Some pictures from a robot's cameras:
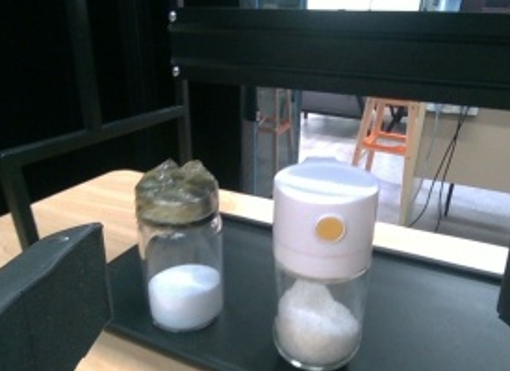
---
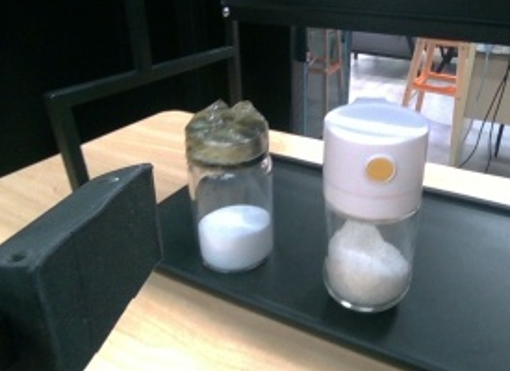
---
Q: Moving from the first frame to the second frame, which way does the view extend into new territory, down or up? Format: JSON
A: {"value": "down"}
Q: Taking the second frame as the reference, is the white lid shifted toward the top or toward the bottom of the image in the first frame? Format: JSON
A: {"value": "toward the bottom"}
